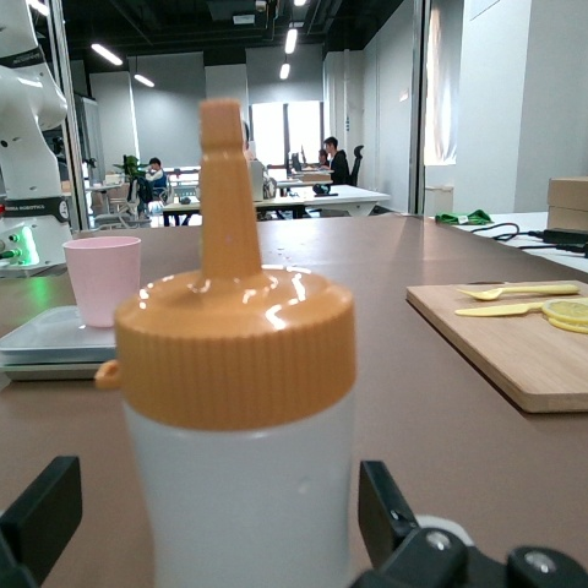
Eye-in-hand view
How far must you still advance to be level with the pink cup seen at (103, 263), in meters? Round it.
0.30 m
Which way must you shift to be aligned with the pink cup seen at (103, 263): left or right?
Left
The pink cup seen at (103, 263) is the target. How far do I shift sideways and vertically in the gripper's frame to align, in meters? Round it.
Left: 0.13 m, up: 0.06 m
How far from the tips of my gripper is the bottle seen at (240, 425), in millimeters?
87 mm
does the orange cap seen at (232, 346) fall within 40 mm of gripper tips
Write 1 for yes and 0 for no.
0
